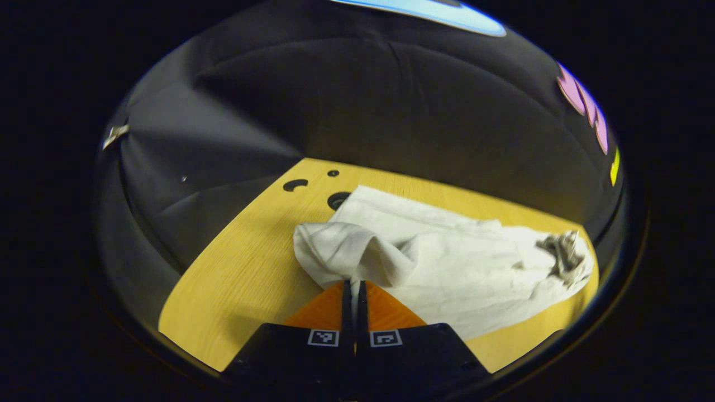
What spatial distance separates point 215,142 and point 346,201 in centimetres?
30.7

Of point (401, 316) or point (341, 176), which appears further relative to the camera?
point (341, 176)

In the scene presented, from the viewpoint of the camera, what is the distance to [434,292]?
142mm

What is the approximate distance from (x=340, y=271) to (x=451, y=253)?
0.130 metres

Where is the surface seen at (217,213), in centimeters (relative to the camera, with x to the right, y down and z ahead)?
(-32.2, 2.3, 32.3)

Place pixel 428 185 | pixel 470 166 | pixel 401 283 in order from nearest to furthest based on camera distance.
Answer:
1. pixel 401 283
2. pixel 470 166
3. pixel 428 185

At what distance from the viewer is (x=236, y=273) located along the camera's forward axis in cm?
14.5

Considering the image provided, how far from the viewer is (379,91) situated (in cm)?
19.5

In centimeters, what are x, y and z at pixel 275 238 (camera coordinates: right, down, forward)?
(-9.5, 4.5, 19.1)

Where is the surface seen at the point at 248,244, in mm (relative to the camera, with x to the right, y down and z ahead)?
(-126, 52, 176)

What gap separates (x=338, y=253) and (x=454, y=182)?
0.908ft

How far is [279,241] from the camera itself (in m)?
0.189

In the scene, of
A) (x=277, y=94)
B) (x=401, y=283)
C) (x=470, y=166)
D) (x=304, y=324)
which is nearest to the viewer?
(x=304, y=324)

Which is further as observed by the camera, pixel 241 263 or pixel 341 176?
pixel 341 176

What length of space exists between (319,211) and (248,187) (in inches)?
9.04

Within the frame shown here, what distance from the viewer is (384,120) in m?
0.237

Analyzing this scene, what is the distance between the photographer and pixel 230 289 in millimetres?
129

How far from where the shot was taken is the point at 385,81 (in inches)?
7.02

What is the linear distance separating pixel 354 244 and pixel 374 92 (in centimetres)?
21.9

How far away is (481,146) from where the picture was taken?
0.716ft

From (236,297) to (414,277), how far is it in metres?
0.182

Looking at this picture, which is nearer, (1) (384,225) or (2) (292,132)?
(1) (384,225)

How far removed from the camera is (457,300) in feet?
0.430
